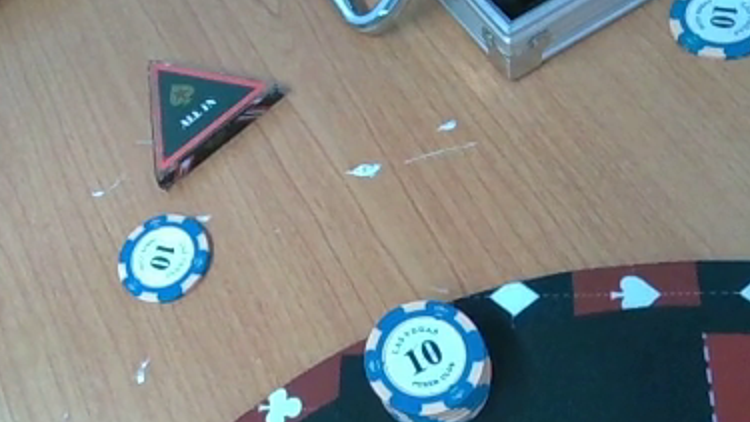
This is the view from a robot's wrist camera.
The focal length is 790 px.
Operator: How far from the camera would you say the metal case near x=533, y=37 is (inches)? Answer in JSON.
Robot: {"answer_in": 12}
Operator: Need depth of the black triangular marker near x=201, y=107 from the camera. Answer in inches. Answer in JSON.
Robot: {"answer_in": 14}
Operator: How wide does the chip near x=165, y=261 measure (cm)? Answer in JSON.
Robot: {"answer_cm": 4}
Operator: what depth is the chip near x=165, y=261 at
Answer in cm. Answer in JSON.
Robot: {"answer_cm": 32}
